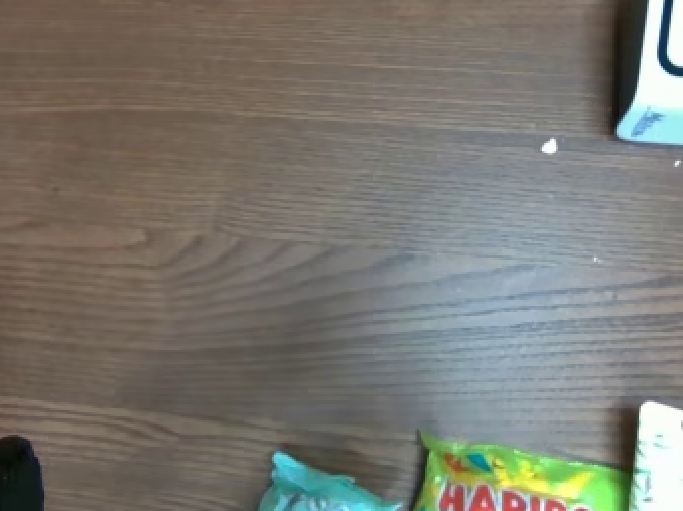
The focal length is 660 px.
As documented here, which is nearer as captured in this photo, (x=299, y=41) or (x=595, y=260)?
(x=595, y=260)

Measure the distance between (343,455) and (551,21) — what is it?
34.2 cm

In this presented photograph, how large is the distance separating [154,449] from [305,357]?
117 mm

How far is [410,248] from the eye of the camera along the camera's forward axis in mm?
452

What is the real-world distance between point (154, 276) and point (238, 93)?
144mm

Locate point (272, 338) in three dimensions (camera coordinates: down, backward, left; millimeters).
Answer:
(57, -449, 46)

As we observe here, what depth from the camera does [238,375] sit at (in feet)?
1.467

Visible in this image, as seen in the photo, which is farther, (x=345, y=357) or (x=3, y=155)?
(x=3, y=155)

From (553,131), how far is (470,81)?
69mm

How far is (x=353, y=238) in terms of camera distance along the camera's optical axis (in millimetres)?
455

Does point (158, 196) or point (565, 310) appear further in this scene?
point (158, 196)

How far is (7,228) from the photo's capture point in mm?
474

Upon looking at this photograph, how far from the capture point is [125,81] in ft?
1.589

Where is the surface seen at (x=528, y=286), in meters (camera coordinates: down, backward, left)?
(0.021, -0.442, -0.128)

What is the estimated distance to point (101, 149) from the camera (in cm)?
47.8

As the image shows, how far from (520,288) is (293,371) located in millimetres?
164

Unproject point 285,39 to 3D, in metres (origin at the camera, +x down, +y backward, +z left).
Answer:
(-0.159, -0.481, 0.041)

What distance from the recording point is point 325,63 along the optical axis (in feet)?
1.561

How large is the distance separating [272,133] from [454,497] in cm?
27.3

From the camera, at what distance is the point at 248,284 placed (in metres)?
0.456

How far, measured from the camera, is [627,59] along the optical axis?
426 mm
